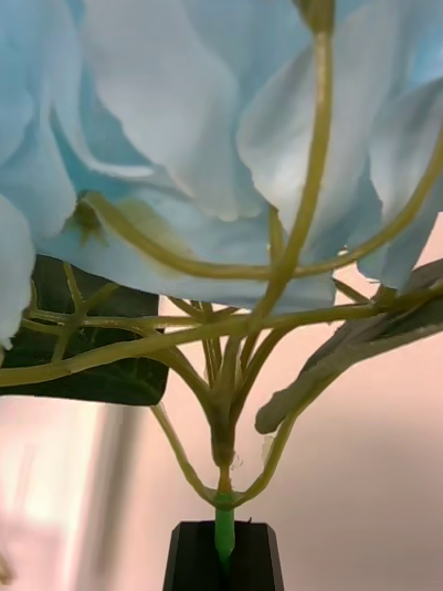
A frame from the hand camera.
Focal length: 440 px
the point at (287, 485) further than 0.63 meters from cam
no
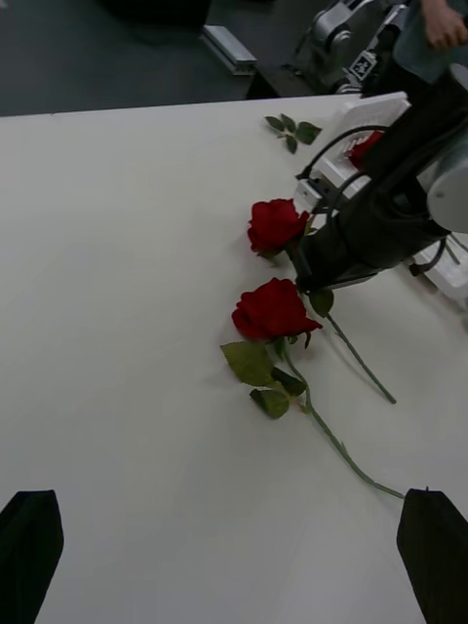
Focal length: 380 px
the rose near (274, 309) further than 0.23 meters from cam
yes
